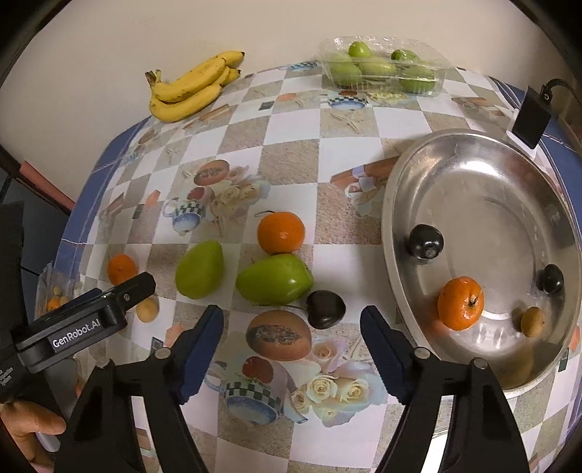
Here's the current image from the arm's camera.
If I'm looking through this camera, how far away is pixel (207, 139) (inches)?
about 11.0 in

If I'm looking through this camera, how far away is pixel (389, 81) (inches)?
about 8.3 in

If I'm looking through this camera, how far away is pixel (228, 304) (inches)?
about 7.2 in

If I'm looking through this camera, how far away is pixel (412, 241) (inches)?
about 5.7 in

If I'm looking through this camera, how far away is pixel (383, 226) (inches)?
about 5.4 in

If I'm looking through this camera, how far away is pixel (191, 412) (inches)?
about 6.0 in

